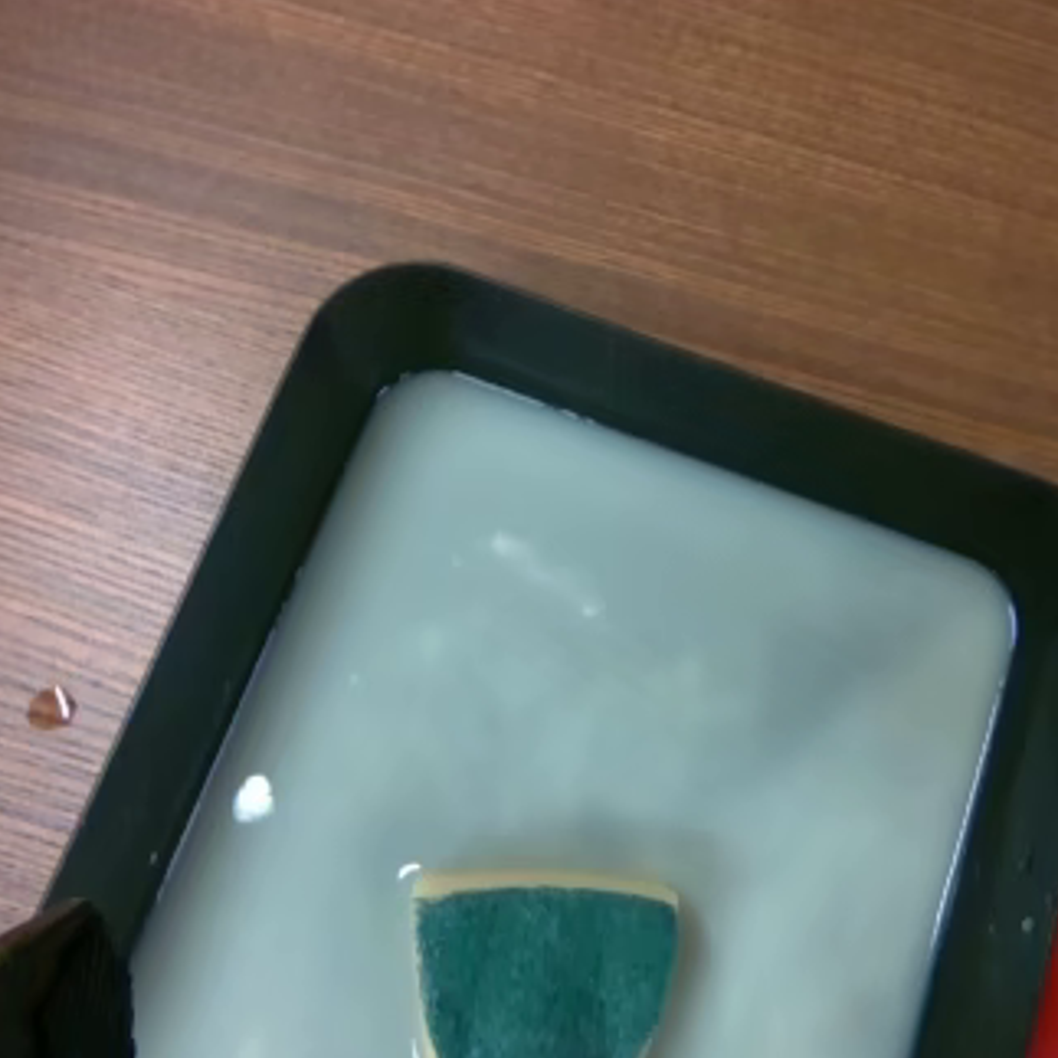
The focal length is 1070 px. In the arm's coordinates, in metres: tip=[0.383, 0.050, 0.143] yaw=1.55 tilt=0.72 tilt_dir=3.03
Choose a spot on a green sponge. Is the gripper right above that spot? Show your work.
Green sponge: at (545, 944)
Where the gripper would land: (600, 909)
Gap right in the picture ≈ -0.011 m
Gap up in the picture ≈ -0.007 m
Picture right, in the arm's axes = (cos(yaw), sin(yaw)) = (cos(1.55), sin(1.55)) = (0.021, 1.000)
Picture up, in the arm's axes = (-sin(yaw), cos(yaw)) = (-1.000, 0.021)
Move = gap right * picture right + gap up * picture up = -0.011 * (0.021, 1.000) + (-0.007) * (-1.000, 0.021) = (0.007, -0.011) m
New position = tip + move = (0.383, 0.050) + (0.007, -0.011) = (0.390, 0.039) m
Distance to move = sqrt(0.007^2 + (-0.011)^2) = 0.013 m
Lined up (within 0.02 m)? 0.013 < 0.02, so yes
